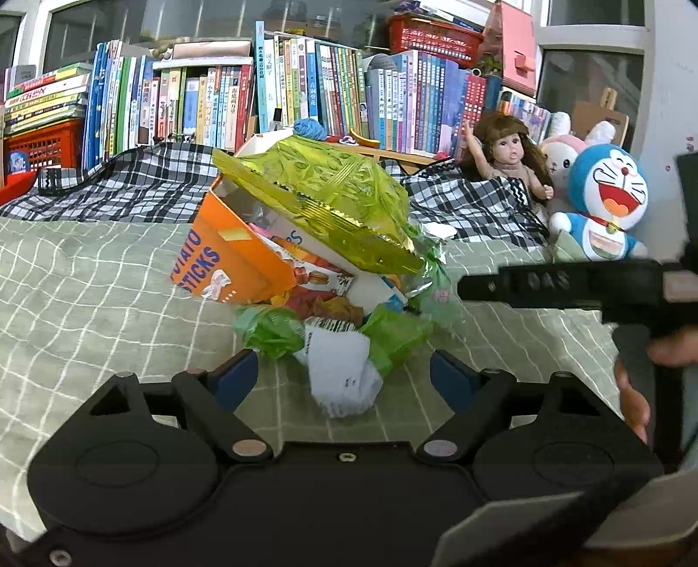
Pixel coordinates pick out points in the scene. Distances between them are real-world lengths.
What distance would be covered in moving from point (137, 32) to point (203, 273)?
0.901m

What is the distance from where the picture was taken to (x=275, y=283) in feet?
0.739

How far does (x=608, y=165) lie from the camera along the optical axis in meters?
0.384

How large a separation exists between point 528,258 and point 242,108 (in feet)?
1.815

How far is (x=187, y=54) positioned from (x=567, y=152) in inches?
30.88

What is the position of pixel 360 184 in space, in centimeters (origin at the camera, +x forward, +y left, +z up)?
(22.3, -0.9, 6.4)

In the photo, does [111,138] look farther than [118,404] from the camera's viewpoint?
Yes

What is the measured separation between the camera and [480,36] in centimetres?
55.0

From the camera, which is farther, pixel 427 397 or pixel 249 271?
pixel 249 271

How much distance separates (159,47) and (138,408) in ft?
2.387

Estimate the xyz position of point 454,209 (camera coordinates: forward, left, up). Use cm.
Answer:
(59.7, -20.7, 12.7)

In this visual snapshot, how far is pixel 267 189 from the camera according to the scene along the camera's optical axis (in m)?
0.187

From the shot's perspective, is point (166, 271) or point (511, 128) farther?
point (511, 128)

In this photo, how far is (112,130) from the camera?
0.475 metres

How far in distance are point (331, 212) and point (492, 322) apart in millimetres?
195

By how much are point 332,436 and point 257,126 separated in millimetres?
591

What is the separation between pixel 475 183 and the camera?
580 millimetres

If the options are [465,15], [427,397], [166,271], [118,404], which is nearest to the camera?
[118,404]

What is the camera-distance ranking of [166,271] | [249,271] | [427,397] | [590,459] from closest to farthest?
[590,459] < [427,397] < [249,271] < [166,271]

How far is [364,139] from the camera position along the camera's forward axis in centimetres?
61.7

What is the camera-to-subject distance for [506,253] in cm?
43.1

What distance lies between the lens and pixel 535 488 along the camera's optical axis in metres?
0.042

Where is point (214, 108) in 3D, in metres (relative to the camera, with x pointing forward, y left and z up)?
(0.540, 0.258, 0.326)
